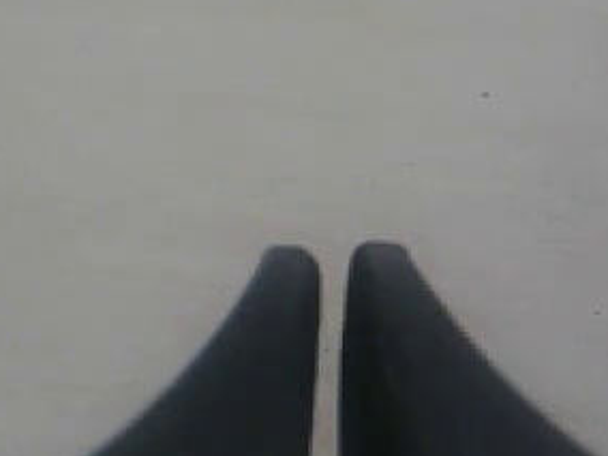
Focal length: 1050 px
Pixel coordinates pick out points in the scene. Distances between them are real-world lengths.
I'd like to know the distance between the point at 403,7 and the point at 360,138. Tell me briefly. roughly 6.0 in
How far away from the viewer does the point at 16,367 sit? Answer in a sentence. It's roughly 15.3 in from the lens.
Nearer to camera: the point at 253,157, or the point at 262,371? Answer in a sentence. It looks like the point at 262,371 is nearer.
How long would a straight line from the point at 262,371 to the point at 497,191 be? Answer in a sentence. It's about 15.8 in.
